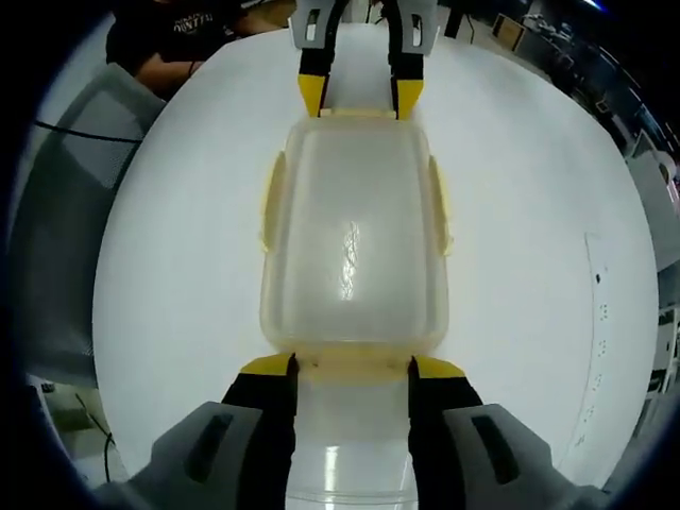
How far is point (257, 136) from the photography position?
0.17 metres

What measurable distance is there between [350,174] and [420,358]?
12.2 cm

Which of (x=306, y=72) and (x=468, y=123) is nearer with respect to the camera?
(x=306, y=72)

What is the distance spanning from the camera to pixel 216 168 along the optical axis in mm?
160

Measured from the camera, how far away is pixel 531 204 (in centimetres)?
15.3

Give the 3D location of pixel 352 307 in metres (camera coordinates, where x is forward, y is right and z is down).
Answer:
(0.124, 0.002, 0.027)

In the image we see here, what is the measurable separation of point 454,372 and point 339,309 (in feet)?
0.23

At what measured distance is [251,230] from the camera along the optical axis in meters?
0.14

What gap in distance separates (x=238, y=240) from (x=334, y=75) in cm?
21.1

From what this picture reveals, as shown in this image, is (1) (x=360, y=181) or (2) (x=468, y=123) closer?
(1) (x=360, y=181)

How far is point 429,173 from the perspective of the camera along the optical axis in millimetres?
150

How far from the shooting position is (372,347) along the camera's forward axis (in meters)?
0.12

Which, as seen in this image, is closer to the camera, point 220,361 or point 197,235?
point 220,361

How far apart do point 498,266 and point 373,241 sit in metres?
0.10

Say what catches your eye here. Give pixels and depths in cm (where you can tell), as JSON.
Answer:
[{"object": "container", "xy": [353, 250], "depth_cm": 13.2}, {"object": "black shirt", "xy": [181, 32]}, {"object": "grey chair", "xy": [74, 181]}]

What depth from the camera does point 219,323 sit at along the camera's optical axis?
0.425 feet

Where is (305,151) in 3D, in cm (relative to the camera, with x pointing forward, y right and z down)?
(15.4, -3.3, -8.1)

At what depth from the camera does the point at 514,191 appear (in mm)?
155
